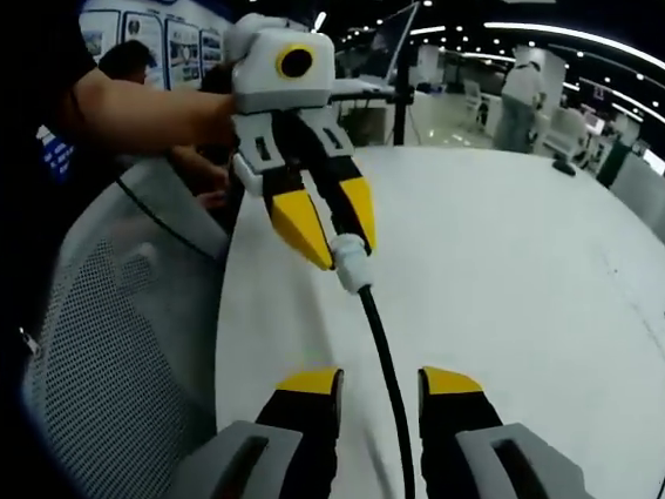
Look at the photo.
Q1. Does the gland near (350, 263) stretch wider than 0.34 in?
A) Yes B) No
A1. A

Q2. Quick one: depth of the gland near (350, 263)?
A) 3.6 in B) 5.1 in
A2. B

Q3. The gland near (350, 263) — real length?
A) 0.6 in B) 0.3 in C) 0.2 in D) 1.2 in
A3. D

